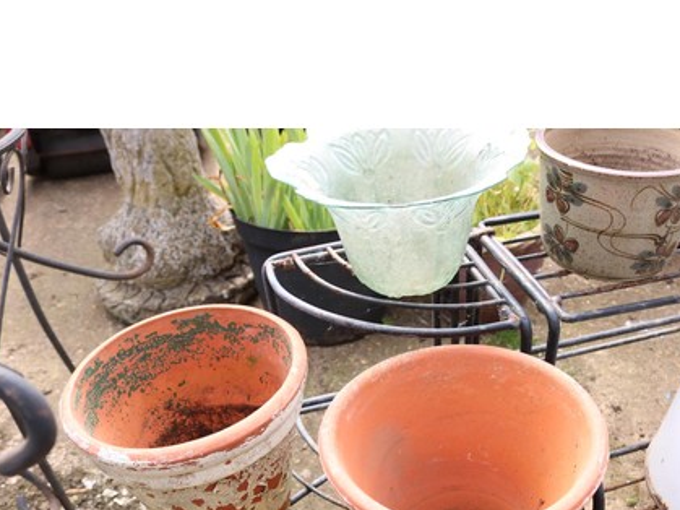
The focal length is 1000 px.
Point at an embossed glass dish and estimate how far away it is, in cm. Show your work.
Pixel: (400, 197)
Edge pixels: (270, 171), (500, 181)
Span in the image = √((500 − 270)² + (181 − 171)²) = 230 px
Actual span ≈ 18.9 cm
Distance = focal length × actual span / span in the image = 1000 × 18.9 / 230 = 82.2 cm
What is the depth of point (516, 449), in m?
0.803
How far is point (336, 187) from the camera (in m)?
0.834
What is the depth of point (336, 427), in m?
0.718
